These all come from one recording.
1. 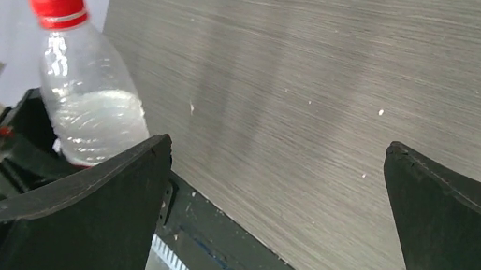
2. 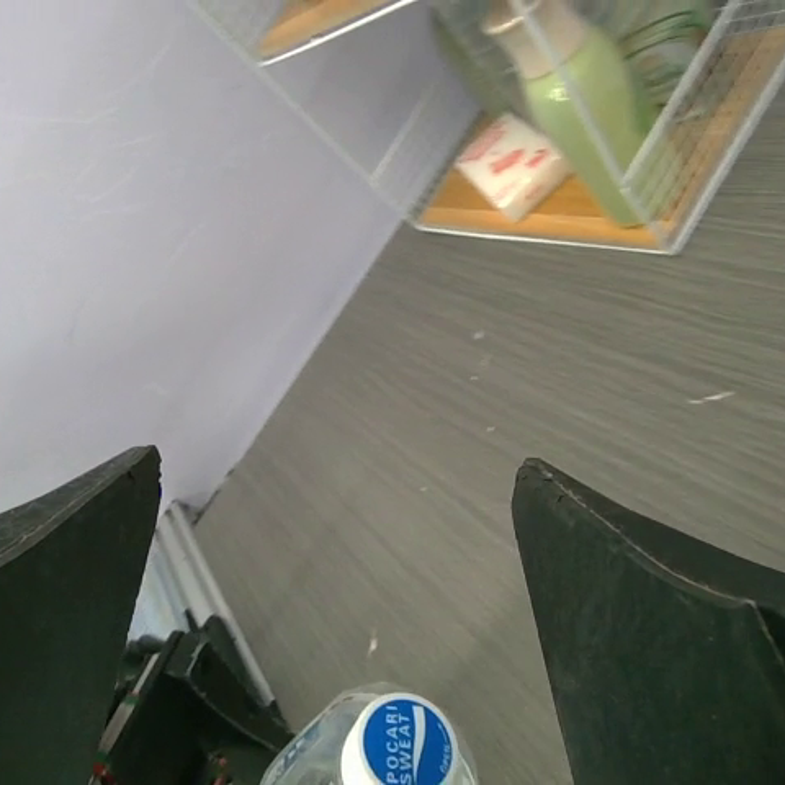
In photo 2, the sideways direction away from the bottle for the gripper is left.
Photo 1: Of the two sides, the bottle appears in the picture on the left.
